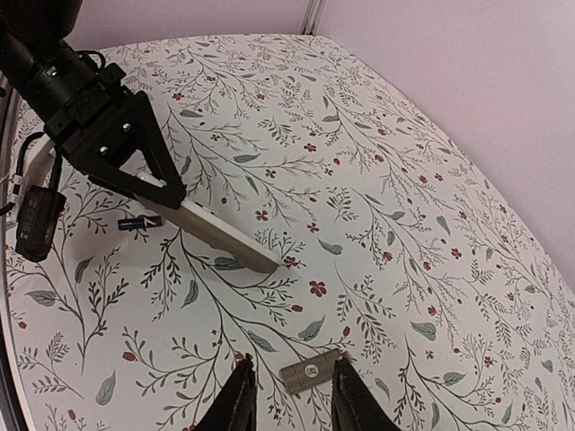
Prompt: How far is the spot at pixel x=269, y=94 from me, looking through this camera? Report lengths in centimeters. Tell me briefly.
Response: From the viewpoint of this photo, the spot at pixel x=269, y=94 is 45.6 cm away.

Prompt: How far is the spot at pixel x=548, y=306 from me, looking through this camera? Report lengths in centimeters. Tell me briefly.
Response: From the viewpoint of this photo, the spot at pixel x=548, y=306 is 33.4 cm away.

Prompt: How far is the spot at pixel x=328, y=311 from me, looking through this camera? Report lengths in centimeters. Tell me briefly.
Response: From the viewpoint of this photo, the spot at pixel x=328, y=311 is 26.3 cm away.

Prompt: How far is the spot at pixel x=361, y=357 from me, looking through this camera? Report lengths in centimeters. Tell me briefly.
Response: From the viewpoint of this photo, the spot at pixel x=361, y=357 is 24.2 cm away.

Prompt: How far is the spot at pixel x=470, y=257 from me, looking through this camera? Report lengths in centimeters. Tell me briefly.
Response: From the viewpoint of this photo, the spot at pixel x=470, y=257 is 35.0 cm away.

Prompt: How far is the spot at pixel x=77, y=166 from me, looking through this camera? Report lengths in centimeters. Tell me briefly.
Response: From the viewpoint of this photo, the spot at pixel x=77, y=166 is 15.5 cm away.

